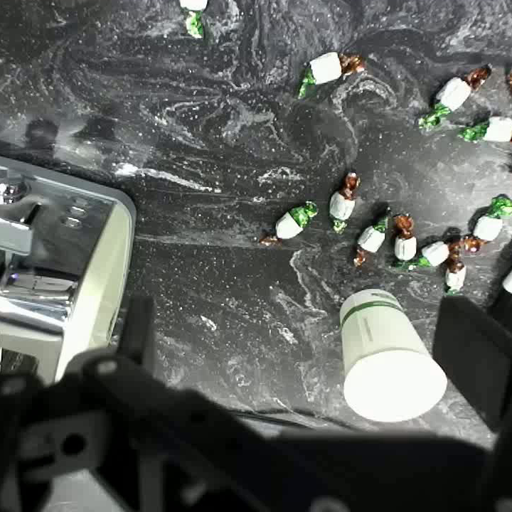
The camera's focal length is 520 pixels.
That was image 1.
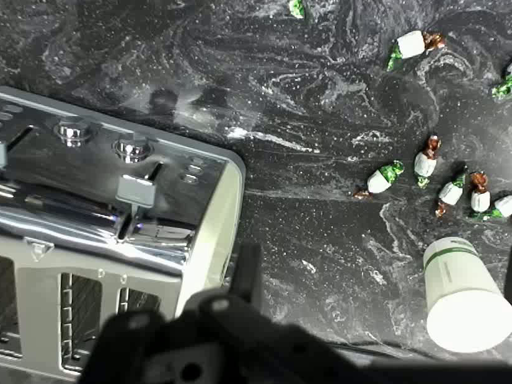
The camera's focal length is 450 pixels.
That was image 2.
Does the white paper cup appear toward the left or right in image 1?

right

